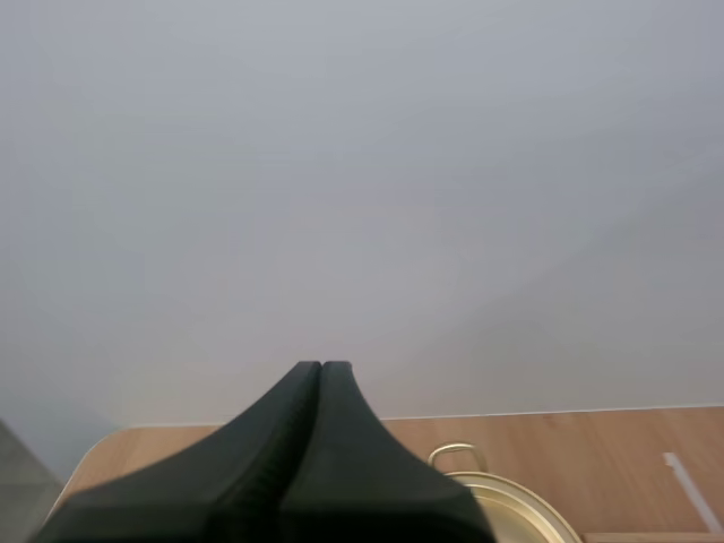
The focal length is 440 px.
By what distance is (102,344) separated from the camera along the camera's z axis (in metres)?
0.47

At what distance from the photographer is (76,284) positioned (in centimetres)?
42.2

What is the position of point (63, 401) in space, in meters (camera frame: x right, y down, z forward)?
(-0.368, 0.157, 0.523)

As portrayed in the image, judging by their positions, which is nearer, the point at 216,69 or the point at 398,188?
the point at 216,69

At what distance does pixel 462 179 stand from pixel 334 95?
12.1 cm

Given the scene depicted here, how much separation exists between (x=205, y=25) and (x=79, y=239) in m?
0.22

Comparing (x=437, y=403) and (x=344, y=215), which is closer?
(x=344, y=215)

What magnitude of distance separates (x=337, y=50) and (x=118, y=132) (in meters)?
0.18

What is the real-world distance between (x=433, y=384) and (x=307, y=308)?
17.6 cm

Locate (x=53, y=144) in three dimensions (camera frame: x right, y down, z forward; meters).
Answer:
(-0.248, -0.099, 0.341)

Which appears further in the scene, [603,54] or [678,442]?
[678,442]

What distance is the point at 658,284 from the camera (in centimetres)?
42.1

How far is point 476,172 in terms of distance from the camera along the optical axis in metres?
0.36

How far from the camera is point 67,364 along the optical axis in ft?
1.60

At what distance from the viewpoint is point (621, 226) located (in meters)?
0.39

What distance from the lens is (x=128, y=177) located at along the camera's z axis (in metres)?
0.36

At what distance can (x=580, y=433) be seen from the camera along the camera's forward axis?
0.50 m
